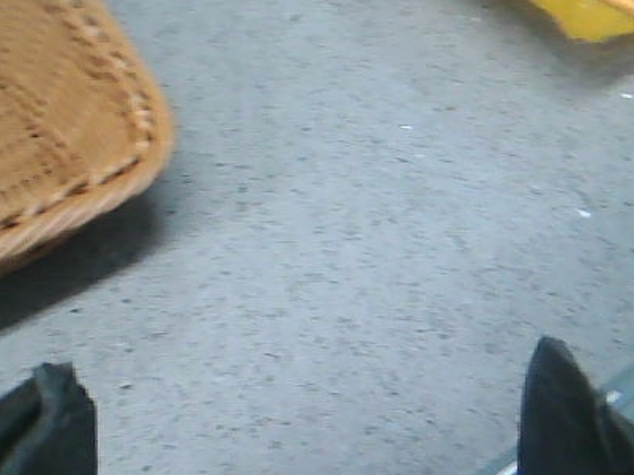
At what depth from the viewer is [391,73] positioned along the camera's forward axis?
395mm

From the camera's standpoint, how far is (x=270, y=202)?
34.7cm

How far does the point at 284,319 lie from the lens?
31.4 centimetres

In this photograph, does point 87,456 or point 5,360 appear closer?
point 87,456

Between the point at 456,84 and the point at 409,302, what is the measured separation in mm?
131

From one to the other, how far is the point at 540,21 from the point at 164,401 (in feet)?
0.931

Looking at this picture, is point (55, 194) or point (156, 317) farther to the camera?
point (156, 317)

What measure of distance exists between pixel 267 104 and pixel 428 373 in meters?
0.156

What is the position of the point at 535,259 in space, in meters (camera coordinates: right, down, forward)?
(0.095, 0.010, 0.336)

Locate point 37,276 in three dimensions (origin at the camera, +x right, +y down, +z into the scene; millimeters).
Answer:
(-115, 16, 319)

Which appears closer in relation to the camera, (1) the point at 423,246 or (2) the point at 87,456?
(2) the point at 87,456

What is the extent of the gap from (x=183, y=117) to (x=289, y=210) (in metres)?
0.074

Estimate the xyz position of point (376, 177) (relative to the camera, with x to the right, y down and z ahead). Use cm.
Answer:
(2.7, -2.8, 35.8)

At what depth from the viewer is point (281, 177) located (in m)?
0.355

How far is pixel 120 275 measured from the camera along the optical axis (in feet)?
1.054

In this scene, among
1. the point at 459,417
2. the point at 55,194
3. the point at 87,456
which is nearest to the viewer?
the point at 87,456

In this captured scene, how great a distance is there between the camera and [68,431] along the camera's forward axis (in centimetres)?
10.1

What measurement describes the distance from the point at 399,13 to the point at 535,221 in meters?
0.145

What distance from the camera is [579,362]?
0.309 metres

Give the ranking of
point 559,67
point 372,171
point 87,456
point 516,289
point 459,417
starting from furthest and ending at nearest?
1. point 559,67
2. point 372,171
3. point 516,289
4. point 459,417
5. point 87,456

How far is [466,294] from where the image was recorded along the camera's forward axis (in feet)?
1.066

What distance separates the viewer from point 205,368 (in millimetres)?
300

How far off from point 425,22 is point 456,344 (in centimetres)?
19.0
